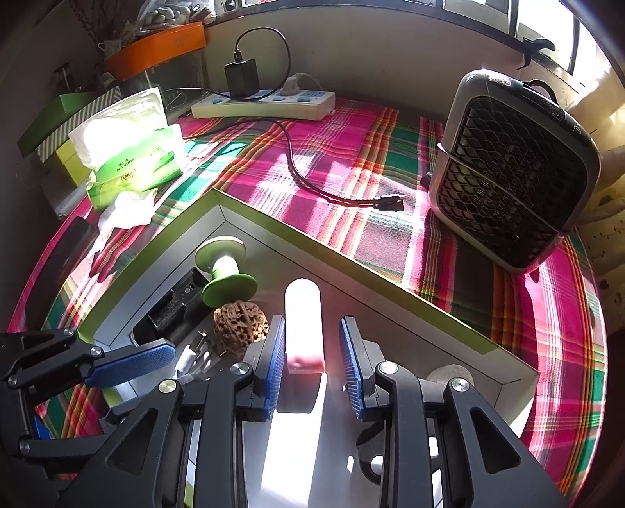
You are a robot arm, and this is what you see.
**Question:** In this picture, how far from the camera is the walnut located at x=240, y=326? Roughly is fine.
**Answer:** around 11 centimetres

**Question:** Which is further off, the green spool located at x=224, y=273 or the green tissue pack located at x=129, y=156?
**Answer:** the green tissue pack

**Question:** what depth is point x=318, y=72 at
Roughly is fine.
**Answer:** around 37 centimetres

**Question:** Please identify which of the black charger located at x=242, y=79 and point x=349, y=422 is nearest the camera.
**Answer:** point x=349, y=422

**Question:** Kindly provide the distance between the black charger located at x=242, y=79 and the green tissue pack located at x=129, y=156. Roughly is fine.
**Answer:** around 21 centimetres

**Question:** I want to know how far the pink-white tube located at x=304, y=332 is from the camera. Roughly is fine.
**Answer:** around 11 centimetres

